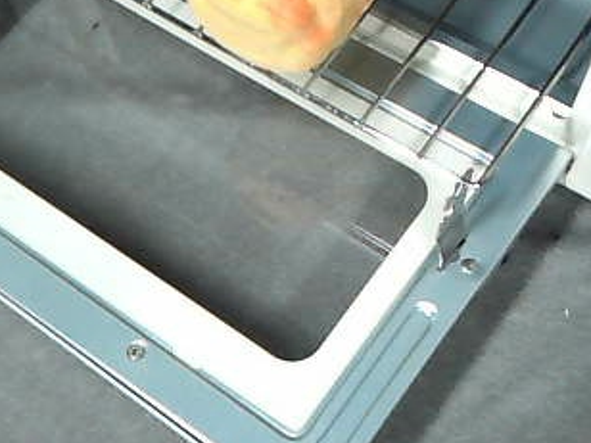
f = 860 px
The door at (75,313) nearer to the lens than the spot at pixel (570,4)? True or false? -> True.
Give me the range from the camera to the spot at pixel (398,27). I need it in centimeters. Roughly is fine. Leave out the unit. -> 33
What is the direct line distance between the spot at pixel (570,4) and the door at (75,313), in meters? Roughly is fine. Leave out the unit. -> 0.25
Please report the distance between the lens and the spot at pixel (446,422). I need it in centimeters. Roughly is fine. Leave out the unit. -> 33
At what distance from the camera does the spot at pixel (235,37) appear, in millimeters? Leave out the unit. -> 283
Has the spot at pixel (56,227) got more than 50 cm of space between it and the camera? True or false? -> False.
